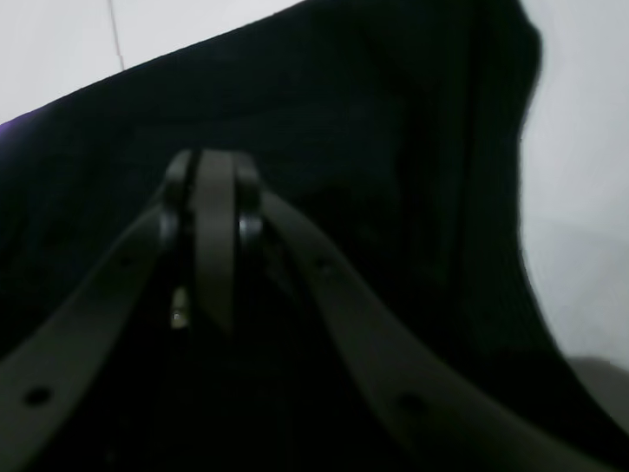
How far apart, point to point, are point (589, 392) and point (599, 243) (cm)? Digits only.
4.5
what's the real distance point (306, 252) to point (100, 147)
Answer in cm. Digits only.
12.9
Relative to point (306, 252), how far back does point (599, 243) sit (cm)? Digits only.
7.6
I'd like to know which is nearer the camera: point (375, 327) or point (589, 392).
point (375, 327)
How far into the scene is point (100, 147), counting from the camera (cm)? Digits only.
17.8
